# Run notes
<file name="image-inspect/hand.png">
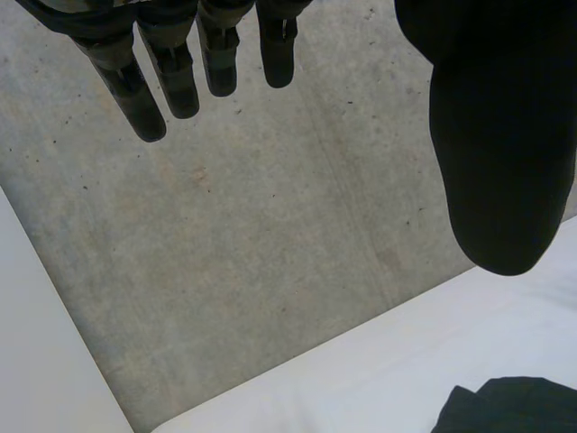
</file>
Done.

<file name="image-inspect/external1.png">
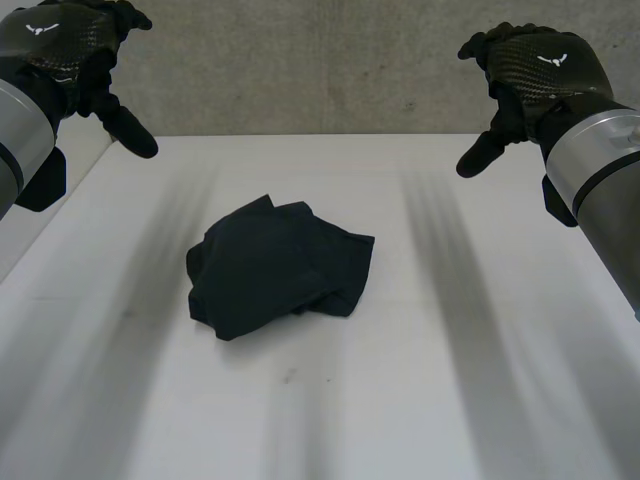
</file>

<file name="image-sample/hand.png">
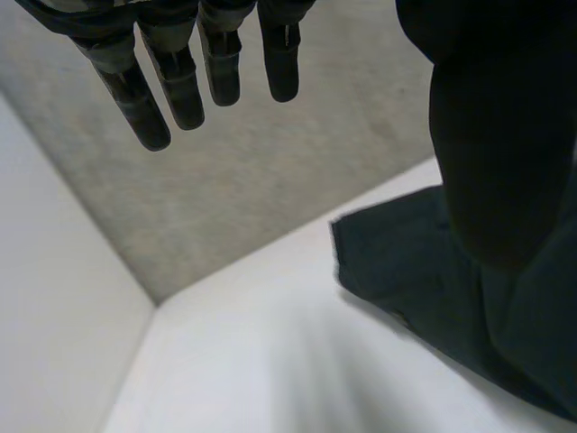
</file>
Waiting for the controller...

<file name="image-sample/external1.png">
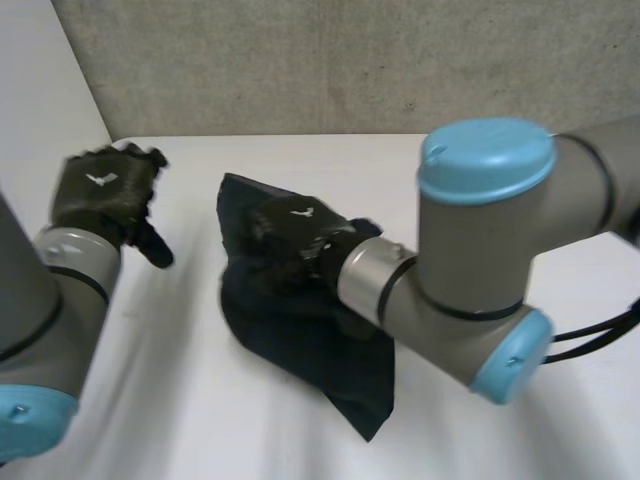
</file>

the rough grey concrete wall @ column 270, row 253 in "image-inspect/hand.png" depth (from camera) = 696 mm.
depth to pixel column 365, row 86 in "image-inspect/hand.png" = 700 mm.
